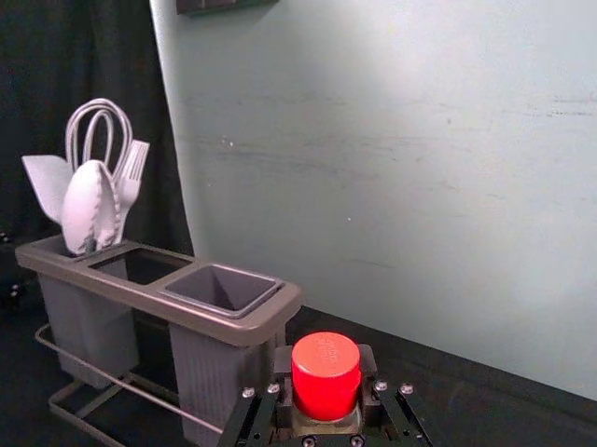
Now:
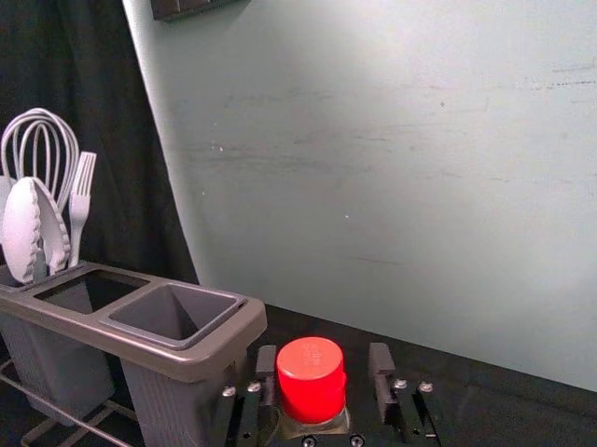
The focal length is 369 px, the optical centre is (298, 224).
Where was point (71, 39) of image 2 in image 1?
[94, 25]
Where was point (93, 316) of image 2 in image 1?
[150, 286]
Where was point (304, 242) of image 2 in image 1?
[305, 240]
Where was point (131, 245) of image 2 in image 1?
[134, 230]
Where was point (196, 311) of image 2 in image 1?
[237, 289]
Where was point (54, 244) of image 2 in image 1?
[104, 222]
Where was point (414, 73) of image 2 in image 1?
[425, 89]
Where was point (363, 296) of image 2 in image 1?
[357, 296]
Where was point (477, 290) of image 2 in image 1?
[466, 297]
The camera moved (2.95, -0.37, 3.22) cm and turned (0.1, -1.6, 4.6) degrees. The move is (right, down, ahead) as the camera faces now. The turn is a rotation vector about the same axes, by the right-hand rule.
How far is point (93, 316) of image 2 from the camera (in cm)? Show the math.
Same point in image 1: (150, 286)
Lens distortion: small
With the camera's turn undone = (150, 286) rotated by (-0.1, 1.6, -4.6) degrees = (167, 297)
Shift in x = 167 - 93 = 74 px
Pixels from centre = 167 - 298 = -131 px
Depth = (focal length × move right - pixels from centre × move ahead) / shift = (369 × 2.95 - (-131) × 3.22) / 74 = (1088.55 - (-421.82)) / 74 = 1510.37 / 74 = 20.4 cm
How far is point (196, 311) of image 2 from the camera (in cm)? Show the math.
Same point in image 1: (237, 289)
Lens distortion: small
With the camera's turn undone = (237, 289) rotated by (-0.1, 1.6, -4.6) degrees = (253, 294)
Shift in x = 253 - 196 = 57 px
Pixels from centre = 253 - 298 = -45 px
Depth = (focal length × move right - pixels from centre × move ahead) / shift = (369 × 2.95 - (-45) × 3.22) / 57 = (1088.55 - (-144.9)) / 57 = 1233.45 / 57 = 21.6 cm
